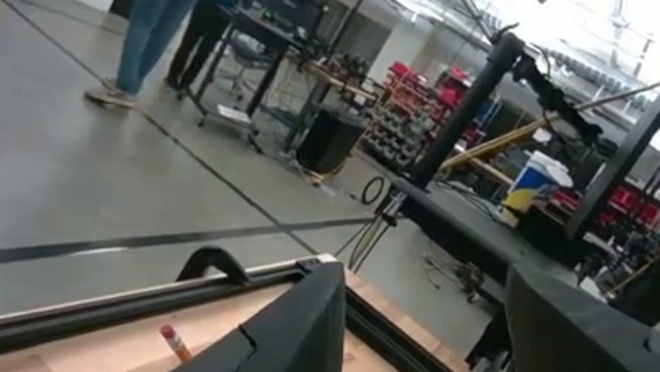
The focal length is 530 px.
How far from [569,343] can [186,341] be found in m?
0.537

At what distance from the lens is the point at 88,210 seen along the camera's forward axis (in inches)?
83.29

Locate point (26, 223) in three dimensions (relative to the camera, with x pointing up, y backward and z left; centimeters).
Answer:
(-12.6, -186.1, 100.8)

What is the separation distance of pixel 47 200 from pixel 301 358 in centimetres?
222.0

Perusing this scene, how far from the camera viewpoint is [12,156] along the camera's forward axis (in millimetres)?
2192

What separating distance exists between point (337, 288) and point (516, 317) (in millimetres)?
34

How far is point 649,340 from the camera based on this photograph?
0.067 meters

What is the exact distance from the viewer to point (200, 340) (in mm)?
572

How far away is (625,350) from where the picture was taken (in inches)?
2.55

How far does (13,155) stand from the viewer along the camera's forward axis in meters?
2.211

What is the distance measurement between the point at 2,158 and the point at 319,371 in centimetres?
242.1

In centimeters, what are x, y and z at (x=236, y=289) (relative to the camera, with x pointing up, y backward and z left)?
(-13.2, -68.2, 11.6)

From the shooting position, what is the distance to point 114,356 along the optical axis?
1.633ft

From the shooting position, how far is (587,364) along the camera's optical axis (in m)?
0.069

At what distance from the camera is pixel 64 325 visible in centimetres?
48.4

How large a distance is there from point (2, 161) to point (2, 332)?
6.431 feet

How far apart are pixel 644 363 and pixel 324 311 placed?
45mm

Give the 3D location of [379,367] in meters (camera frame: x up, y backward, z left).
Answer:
(-0.247, -0.711, -0.069)
